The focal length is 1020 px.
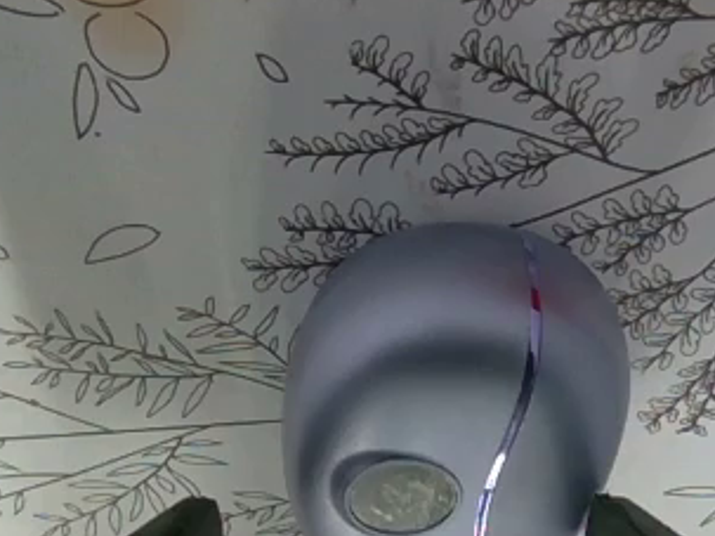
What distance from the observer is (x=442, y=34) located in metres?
0.127

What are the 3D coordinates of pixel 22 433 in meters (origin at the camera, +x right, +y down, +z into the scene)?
(-0.054, 0.027, 0.165)

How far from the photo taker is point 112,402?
6.36 inches

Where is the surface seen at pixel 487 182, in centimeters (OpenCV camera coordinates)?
(1.8, -1.1, 13.9)

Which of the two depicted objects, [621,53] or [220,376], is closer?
[621,53]

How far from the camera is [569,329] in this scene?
0.429ft

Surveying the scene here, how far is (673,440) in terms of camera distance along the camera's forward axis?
0.172 m

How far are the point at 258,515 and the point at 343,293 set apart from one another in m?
0.061

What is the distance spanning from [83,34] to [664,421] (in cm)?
10.8

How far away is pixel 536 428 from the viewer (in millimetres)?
130

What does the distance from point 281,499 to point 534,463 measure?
61mm

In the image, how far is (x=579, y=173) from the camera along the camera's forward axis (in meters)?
0.139

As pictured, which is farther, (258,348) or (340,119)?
(258,348)

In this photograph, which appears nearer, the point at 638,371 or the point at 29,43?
the point at 29,43

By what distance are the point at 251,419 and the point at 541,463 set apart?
5.3 centimetres

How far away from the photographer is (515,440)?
12.9 centimetres

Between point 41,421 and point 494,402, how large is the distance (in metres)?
0.077

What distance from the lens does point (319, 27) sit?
126 millimetres

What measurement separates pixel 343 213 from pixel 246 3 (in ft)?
0.103

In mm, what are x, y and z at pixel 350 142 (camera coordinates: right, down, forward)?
(-1, -16, 135)

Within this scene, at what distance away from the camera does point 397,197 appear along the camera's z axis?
140 mm
